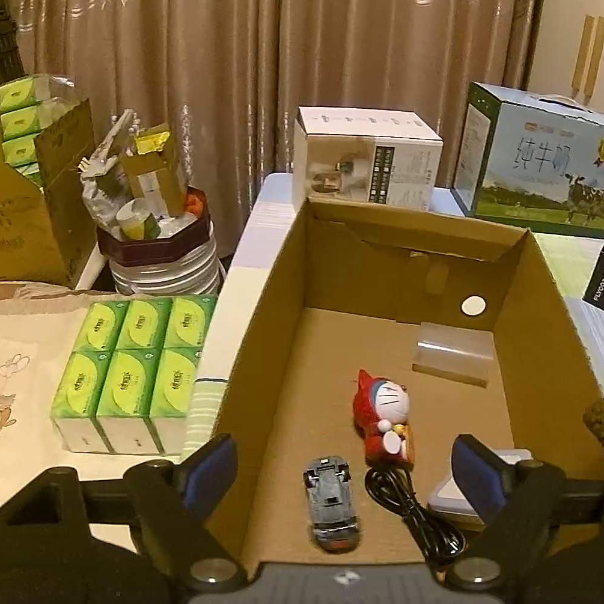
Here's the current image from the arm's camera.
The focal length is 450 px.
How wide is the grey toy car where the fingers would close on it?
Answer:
around 3.0 cm
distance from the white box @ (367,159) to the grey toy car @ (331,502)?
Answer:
around 42.1 cm
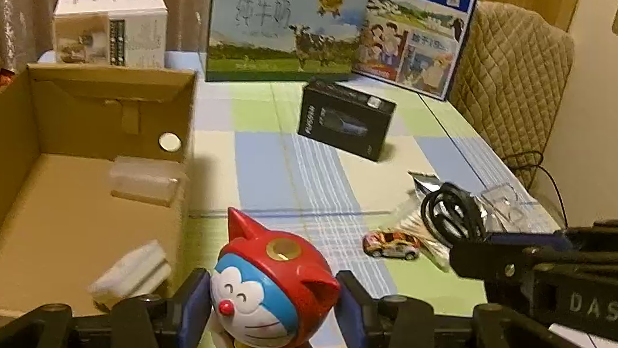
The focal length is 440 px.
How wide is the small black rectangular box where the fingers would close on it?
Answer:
around 8.7 cm
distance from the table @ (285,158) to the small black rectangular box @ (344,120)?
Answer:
around 9.7 cm
